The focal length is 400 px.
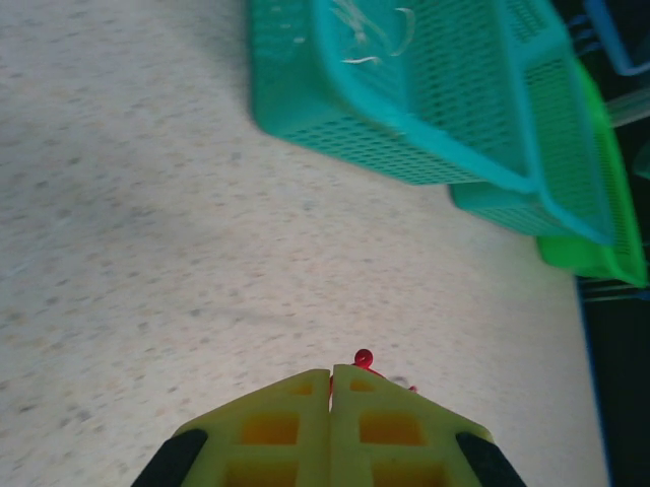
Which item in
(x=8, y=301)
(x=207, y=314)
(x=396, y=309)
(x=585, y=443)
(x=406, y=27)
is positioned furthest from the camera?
(x=585, y=443)

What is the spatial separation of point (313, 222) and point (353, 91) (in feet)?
0.416

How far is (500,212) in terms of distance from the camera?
431mm

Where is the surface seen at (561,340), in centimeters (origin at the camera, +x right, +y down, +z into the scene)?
(36.5, 15.1, 60.5)

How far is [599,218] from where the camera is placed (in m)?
0.522

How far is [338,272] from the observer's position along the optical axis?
300 millimetres

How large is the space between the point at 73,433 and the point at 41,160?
123mm

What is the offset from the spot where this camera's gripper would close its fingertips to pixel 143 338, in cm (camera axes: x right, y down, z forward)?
(-9.1, 1.3, 10.2)

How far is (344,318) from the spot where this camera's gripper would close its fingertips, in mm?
202

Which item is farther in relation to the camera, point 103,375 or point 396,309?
point 396,309

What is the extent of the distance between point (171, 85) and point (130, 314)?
13.6 cm

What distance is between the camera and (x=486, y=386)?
41.9 cm

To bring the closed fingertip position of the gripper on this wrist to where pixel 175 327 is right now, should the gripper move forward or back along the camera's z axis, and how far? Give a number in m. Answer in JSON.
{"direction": "forward", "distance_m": 0.114}

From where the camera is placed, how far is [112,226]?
0.196 meters

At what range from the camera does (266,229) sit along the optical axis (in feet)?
0.860

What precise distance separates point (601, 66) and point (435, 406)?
85.4 centimetres

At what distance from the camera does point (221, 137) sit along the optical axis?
253mm

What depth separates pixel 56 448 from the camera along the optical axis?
0.162 meters

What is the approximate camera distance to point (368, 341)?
0.306m

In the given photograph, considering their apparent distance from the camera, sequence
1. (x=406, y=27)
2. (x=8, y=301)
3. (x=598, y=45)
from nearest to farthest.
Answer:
1. (x=8, y=301)
2. (x=406, y=27)
3. (x=598, y=45)

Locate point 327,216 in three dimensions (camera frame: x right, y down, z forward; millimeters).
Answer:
(2, -20, 305)

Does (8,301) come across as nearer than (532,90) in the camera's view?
Yes

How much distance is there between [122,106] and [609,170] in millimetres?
842

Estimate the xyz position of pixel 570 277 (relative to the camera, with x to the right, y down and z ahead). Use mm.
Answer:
(443, 62, 707)

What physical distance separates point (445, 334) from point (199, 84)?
304mm

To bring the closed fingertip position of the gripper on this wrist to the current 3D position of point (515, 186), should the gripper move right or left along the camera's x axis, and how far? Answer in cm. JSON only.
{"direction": "right", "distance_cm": 14.7}

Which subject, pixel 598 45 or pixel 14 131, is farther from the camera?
pixel 598 45
